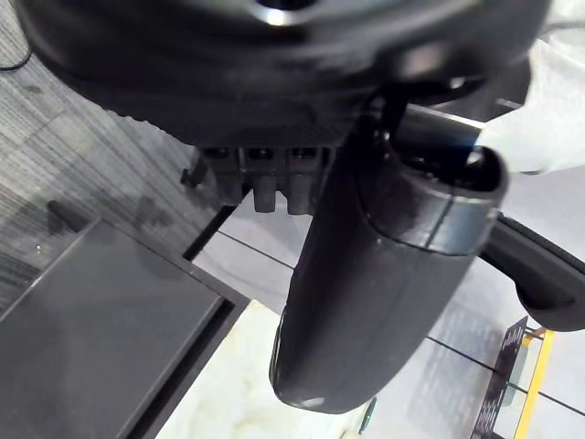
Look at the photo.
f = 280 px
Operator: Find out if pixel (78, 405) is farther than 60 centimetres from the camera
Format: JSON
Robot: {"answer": false}
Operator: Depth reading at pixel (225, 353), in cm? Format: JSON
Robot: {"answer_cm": 33.7}
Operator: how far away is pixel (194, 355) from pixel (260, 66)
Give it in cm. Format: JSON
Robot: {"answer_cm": 37.2}
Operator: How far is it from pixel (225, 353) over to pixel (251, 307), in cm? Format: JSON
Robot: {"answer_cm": 6.0}
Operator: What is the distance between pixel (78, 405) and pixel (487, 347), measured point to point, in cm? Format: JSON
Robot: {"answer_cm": 80.5}
